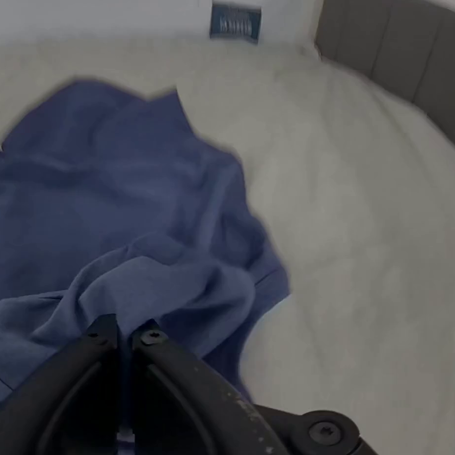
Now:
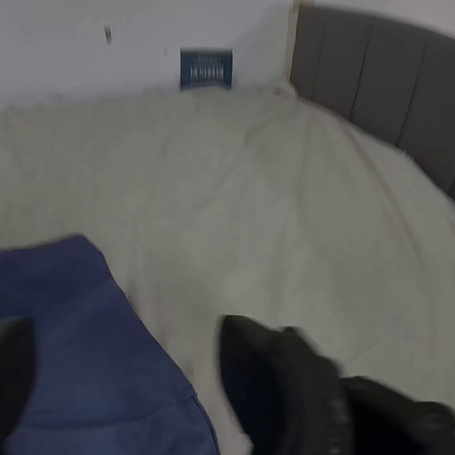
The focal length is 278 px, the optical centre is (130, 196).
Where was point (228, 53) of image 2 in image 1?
[257, 11]
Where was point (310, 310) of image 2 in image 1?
[347, 195]
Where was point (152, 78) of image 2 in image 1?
[183, 26]
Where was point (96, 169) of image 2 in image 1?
[139, 78]
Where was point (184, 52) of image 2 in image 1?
[216, 4]
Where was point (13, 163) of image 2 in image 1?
[55, 73]
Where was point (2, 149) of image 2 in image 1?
[41, 65]
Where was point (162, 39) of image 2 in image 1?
out of view
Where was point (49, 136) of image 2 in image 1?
[88, 57]
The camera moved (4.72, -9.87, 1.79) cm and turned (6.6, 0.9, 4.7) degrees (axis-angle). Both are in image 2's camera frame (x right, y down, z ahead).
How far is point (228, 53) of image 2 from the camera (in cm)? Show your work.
Same point in image 1: (257, 11)
Lens distortion: too large to triangulate
Depth ≈ 79.8 cm
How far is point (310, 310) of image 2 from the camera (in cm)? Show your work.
Same point in image 1: (347, 195)
Lens distortion: too large to triangulate
Depth ≈ 21.0 cm
